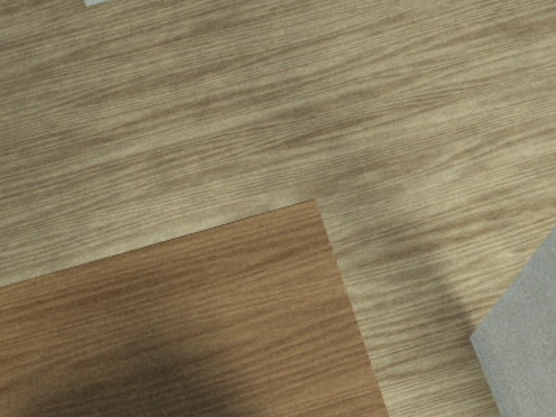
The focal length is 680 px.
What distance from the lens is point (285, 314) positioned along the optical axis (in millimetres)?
530

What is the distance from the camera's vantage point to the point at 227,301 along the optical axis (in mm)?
538

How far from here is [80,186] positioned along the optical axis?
1.557m

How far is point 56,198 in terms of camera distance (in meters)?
1.548

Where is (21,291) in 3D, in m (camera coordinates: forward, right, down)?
(0.553, -0.211, 0.068)

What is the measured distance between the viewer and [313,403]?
1.639 ft

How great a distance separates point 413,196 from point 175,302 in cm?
103.1

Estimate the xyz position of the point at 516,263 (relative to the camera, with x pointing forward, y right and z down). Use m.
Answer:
(1.412, 0.495, 0.115)

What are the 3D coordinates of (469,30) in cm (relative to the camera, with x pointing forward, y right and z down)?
(167.4, 46.3, -43.0)

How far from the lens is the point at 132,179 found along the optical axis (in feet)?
5.108

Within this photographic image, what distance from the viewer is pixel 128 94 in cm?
165.9

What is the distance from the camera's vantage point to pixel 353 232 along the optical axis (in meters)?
1.465

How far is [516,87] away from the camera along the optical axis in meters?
1.596
